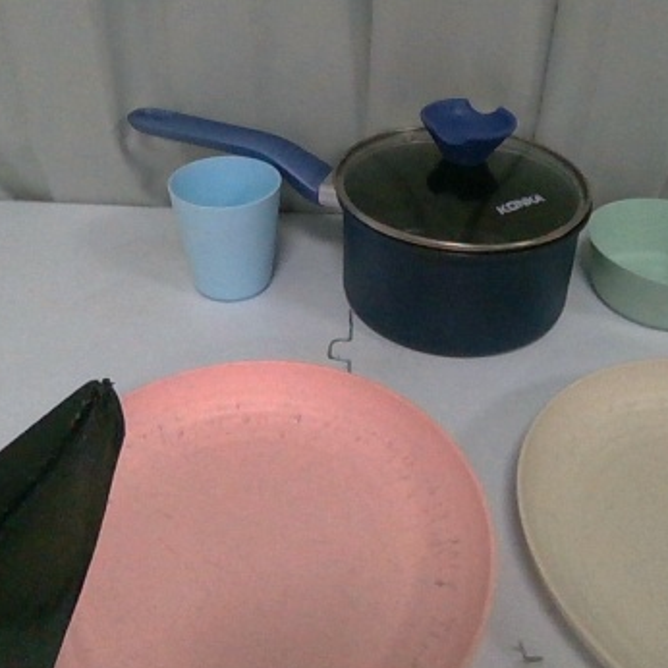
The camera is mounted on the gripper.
Given the gripper's current pointing direction, how far ahead of the fingertips is the pink plate at (282, 526) in inches? Answer in a sentence.
=> The gripper's remaining advance to be level with the pink plate at (282, 526) is 7.1 inches.
Checking alignment with the pink plate at (282, 526): does the arm go left or right? Answer in a sentence.
=> In this image, the pink plate at (282, 526) sits on the gripper's left.
Vertically, in the tool's frame, how far is it from the tool tip's line to the pink plate at (282, 526) in inches? Answer in a sentence.
=> According to the wrist camera, the pink plate at (282, 526) sits relative to the claw's center line at 10.0 inches down.
